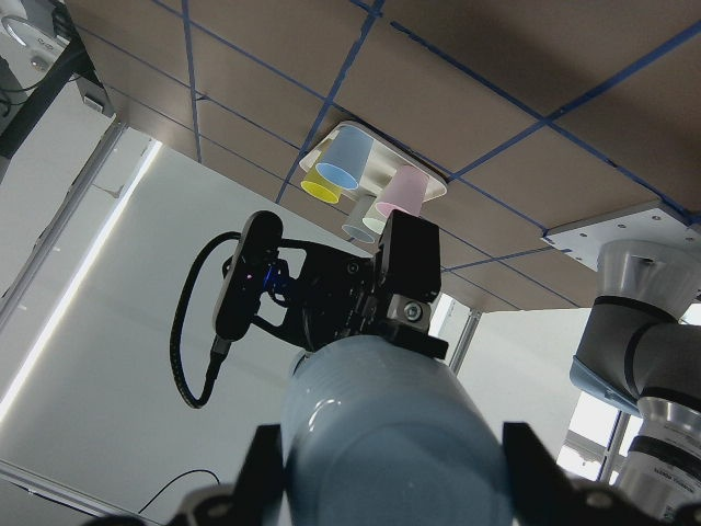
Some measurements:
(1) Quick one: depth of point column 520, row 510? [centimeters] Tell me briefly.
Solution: Around 12.4 centimetres.
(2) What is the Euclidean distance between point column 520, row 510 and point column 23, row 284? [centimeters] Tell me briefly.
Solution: Somewhere around 144.2 centimetres.
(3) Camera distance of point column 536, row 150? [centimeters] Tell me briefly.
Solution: Roughly 67.5 centimetres from the viewpoint.
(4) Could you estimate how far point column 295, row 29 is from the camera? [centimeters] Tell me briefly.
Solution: About 65.4 centimetres from the camera.
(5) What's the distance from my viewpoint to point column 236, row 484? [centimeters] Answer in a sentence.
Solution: That's 11.7 centimetres.
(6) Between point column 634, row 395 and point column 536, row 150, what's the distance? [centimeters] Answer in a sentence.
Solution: It comes to 35.1 centimetres.
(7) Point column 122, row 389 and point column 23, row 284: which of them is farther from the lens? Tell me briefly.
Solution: Point column 122, row 389, I'd say.
